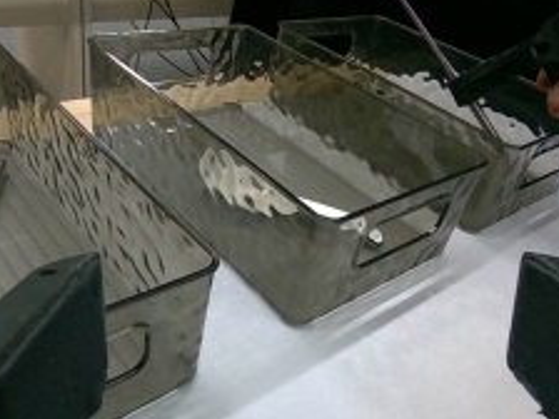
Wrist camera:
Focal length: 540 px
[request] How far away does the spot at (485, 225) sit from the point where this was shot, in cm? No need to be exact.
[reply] 42 centimetres
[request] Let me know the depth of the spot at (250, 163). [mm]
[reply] 293 millimetres
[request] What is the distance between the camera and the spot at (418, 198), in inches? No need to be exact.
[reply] 12 inches
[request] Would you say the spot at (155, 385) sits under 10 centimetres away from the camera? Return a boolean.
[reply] false
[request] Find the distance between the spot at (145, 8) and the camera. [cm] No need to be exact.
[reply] 160 centimetres
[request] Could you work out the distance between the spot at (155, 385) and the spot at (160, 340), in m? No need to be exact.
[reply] 0.03 metres
